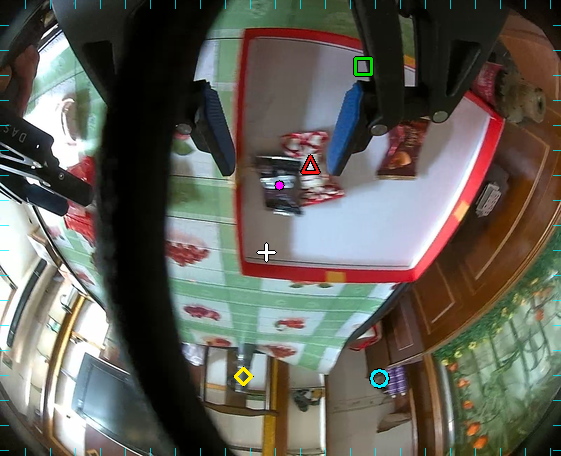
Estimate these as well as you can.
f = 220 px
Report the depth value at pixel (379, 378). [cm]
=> 124.2
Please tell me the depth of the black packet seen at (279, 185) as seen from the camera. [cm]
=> 18.9
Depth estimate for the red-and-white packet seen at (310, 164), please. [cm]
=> 17.4
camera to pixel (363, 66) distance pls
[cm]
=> 13.5
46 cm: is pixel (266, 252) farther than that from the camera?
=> no
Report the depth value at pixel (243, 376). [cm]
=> 48.4
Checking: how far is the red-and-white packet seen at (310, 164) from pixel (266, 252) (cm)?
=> 14.1
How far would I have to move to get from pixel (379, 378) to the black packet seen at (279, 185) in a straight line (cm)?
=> 179.4
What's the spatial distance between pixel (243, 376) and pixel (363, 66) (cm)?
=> 67.8
